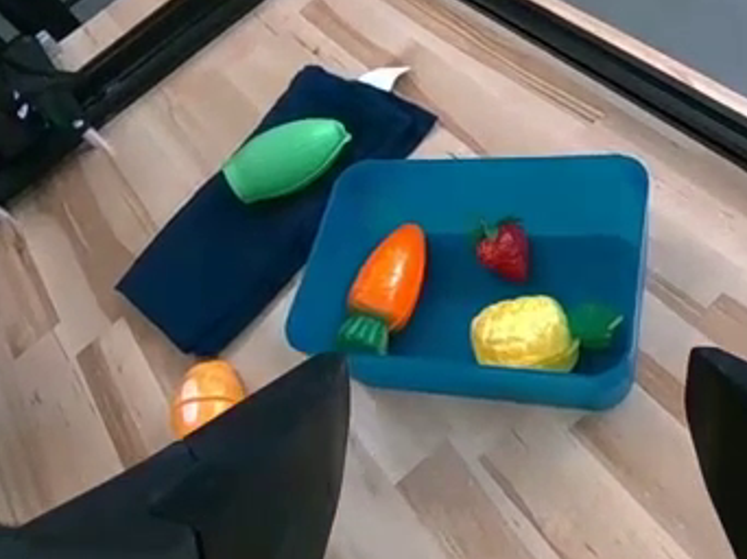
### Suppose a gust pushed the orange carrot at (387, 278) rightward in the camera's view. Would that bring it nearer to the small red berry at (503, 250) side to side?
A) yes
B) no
A

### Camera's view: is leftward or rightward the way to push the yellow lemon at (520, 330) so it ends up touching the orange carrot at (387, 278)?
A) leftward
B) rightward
A

